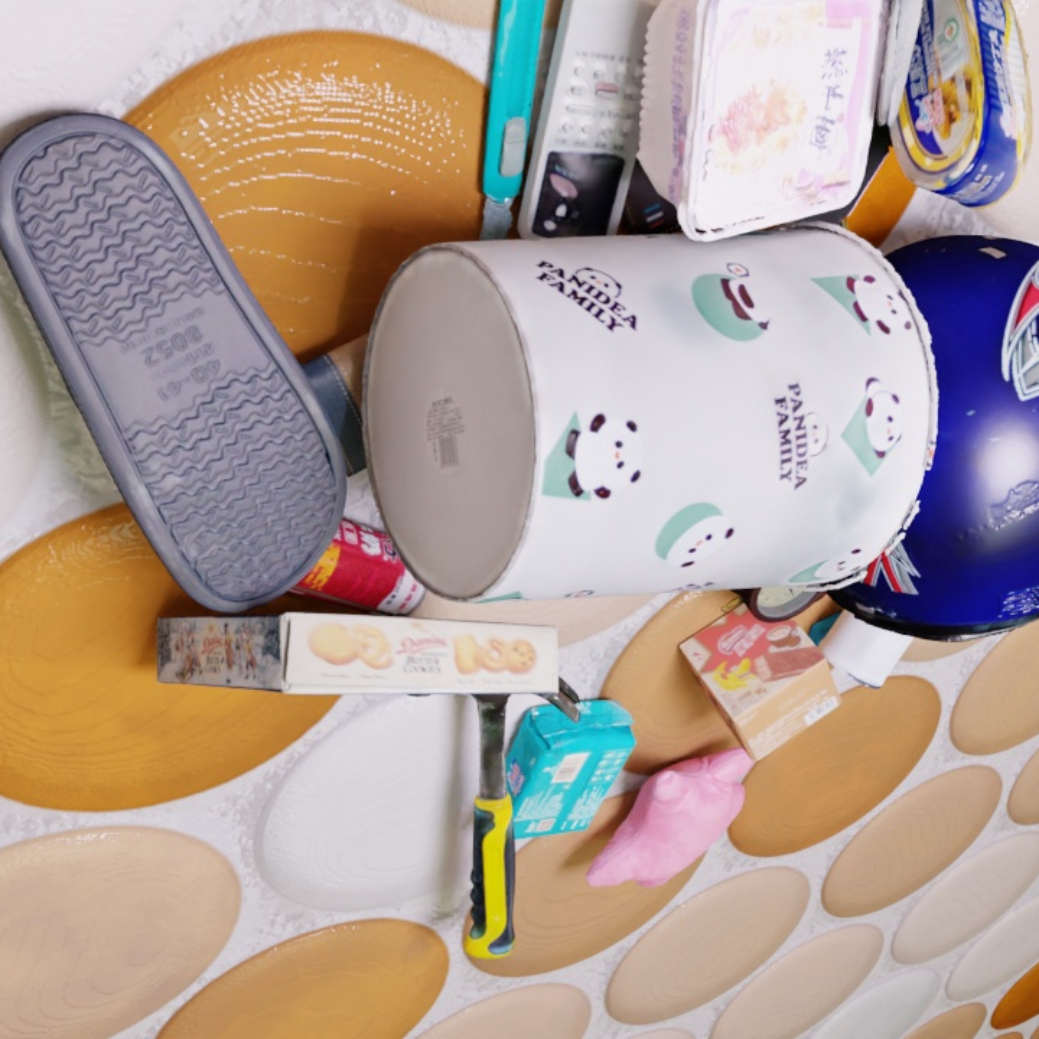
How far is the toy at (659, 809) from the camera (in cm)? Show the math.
Edges: (586, 881), (744, 749)
True size ~ 19.1 cm
Size in the image = sqrt((744 - 586)**2 + (881 - 749)**2) = 206 px
Focal length ~ 1320 px
Distance from the camera = focal length * true size / size in the image = 1320 * 19.1 / 206 = 122.4 cm
